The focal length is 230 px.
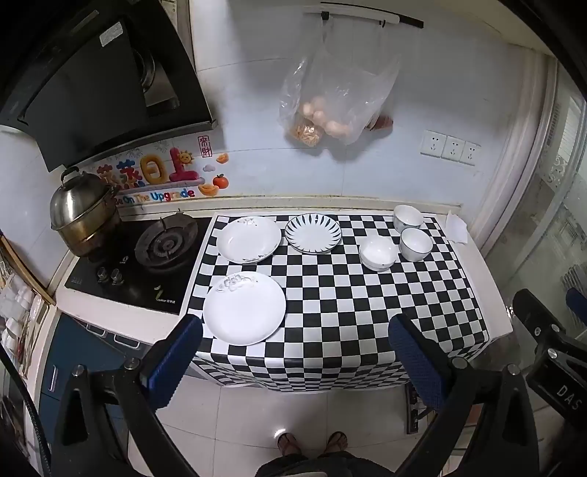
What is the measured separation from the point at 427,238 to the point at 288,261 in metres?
0.437

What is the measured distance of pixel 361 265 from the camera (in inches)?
24.84

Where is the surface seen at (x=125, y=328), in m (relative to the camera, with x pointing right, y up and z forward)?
(-0.493, -0.236, 0.488)

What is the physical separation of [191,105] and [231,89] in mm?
132

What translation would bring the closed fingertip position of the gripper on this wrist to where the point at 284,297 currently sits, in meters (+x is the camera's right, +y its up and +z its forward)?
(-0.022, -0.087, 0.424)

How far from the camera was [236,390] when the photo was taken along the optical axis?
3.355 feet

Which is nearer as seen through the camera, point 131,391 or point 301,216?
point 131,391

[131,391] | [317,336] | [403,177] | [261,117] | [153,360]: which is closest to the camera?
[131,391]

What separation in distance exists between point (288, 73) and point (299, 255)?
0.507m

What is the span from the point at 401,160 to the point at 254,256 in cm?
58.2

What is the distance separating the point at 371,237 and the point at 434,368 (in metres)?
0.605

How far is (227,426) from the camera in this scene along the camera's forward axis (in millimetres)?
874

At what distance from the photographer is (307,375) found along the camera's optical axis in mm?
495

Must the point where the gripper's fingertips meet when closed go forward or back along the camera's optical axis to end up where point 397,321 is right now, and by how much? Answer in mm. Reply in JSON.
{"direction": "back", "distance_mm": 24}

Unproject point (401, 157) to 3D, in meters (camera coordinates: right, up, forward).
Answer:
(0.361, 0.304, 0.643)

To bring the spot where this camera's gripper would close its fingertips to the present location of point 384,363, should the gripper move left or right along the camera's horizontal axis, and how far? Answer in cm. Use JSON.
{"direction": "right", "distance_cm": 20.9}

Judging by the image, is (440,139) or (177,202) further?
(177,202)

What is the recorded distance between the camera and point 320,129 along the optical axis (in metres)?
0.574

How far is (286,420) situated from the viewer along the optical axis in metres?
0.908

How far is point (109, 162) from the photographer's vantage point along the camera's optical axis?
2.207ft

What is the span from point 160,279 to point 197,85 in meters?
0.565

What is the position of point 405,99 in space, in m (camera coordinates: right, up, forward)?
(0.329, 0.439, 0.493)

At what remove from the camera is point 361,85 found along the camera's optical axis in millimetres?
435

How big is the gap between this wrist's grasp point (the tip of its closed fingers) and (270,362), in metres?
0.397

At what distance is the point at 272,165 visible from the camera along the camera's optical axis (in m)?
0.719

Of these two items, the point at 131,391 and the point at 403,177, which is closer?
the point at 131,391

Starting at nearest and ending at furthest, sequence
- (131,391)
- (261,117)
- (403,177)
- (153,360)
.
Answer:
(131,391)
(153,360)
(261,117)
(403,177)
